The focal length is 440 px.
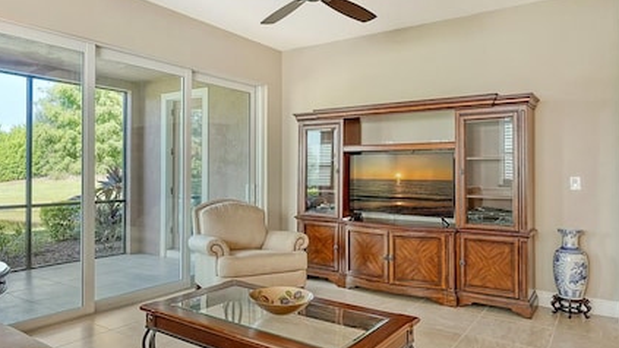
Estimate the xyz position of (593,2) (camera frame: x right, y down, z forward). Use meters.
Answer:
(2.51, -1.53, 4.15)

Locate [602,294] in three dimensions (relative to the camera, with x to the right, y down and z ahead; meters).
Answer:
(2.57, 1.07, 4.11)

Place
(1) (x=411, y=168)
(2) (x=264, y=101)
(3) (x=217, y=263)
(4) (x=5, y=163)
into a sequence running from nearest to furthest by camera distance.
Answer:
1. (4) (x=5, y=163)
2. (3) (x=217, y=263)
3. (1) (x=411, y=168)
4. (2) (x=264, y=101)

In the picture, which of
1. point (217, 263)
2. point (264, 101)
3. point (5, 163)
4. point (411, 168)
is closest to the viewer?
point (5, 163)

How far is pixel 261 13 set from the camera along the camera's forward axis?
14.7ft

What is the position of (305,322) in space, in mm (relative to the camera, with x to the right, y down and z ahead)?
(-29, 776, 2290)

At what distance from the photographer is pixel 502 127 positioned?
167 inches

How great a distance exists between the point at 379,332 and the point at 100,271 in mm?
2900

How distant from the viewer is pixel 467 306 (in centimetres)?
426

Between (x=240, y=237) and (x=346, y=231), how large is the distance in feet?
3.88

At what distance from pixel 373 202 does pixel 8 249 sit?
3566 millimetres

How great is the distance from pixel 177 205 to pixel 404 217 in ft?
8.03

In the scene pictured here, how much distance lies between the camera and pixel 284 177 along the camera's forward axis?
5902 millimetres

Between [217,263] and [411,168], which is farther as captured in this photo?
[411,168]

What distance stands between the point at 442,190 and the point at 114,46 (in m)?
3.47

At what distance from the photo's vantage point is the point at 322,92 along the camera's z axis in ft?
18.5

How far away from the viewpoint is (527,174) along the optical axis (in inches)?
162

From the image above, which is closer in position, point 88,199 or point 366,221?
point 88,199

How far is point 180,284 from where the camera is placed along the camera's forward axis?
4.60 meters

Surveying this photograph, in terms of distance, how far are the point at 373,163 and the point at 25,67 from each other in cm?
352

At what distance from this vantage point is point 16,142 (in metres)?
3.28

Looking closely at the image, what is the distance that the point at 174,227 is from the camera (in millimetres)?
4621

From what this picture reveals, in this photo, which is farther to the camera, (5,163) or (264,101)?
(264,101)
